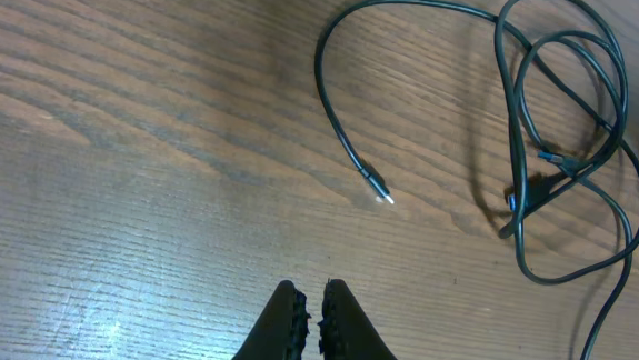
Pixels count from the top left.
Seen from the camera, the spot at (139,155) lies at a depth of 203mm.
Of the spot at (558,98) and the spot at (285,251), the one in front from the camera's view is the spot at (285,251).
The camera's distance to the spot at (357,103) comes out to 243mm.
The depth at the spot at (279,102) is 227mm.
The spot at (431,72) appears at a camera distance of 260mm.
